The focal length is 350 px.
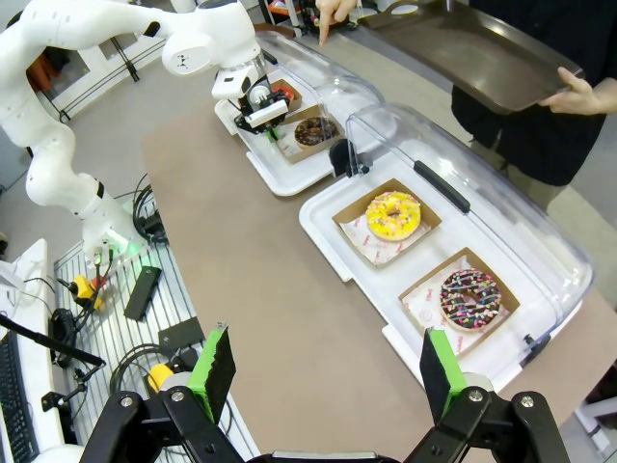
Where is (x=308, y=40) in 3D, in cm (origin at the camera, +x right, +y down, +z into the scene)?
(-1.2, -177.8, 279.2)

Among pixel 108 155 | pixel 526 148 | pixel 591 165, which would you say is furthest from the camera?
pixel 108 155

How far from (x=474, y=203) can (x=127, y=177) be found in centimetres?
243.7

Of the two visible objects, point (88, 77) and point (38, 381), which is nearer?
point (38, 381)

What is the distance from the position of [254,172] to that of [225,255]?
21.1cm

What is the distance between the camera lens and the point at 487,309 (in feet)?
1.486

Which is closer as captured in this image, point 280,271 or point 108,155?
point 280,271

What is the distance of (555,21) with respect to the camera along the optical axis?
0.355m

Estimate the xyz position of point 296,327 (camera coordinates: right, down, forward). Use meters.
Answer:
(-0.021, 0.143, 0.554)

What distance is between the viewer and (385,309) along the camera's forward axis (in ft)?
1.708

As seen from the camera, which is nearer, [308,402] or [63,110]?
[308,402]

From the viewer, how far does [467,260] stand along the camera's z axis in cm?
51.5

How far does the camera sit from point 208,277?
0.645 meters

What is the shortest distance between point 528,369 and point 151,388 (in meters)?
0.732

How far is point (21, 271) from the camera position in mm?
904

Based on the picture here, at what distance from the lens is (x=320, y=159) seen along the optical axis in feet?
2.399

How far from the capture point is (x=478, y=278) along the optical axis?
1.572 feet

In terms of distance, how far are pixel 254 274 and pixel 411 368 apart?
0.317 meters

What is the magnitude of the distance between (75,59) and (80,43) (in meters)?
3.620

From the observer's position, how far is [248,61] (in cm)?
58.0

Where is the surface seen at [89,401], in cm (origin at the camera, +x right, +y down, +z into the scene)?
(-56.0, 41.3, 69.8)

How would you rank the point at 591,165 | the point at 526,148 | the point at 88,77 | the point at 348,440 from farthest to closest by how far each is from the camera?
the point at 88,77 → the point at 591,165 → the point at 526,148 → the point at 348,440

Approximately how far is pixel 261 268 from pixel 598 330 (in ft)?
1.980
